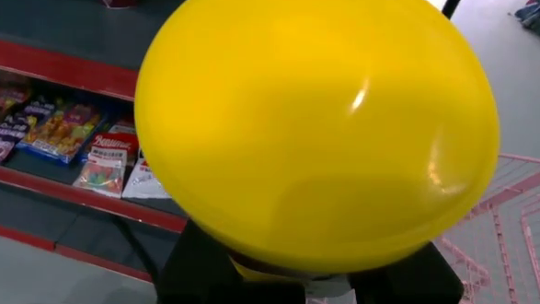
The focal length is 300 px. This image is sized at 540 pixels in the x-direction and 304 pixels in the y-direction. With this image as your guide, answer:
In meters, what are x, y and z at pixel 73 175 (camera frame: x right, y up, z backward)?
(-0.497, -0.059, -0.753)

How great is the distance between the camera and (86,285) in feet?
3.321

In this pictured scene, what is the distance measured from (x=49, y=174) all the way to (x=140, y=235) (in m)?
0.404

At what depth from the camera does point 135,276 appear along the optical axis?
1.009 meters

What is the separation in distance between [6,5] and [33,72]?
0.163 m

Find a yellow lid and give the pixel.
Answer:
(318, 123)

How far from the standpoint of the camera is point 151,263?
1011 mm

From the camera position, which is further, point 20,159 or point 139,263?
point 139,263

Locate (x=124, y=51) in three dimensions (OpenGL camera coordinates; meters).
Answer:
(-0.198, 0.137, -0.407)

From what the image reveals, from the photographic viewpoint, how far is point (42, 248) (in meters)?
1.052

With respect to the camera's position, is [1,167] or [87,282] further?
[87,282]

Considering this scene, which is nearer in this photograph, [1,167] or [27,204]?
[1,167]

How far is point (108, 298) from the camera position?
99.8 cm

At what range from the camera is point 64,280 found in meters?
1.017

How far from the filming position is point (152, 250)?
1.036m

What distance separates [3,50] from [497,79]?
8.218 feet

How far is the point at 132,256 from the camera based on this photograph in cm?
102.2

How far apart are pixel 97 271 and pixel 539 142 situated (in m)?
2.291
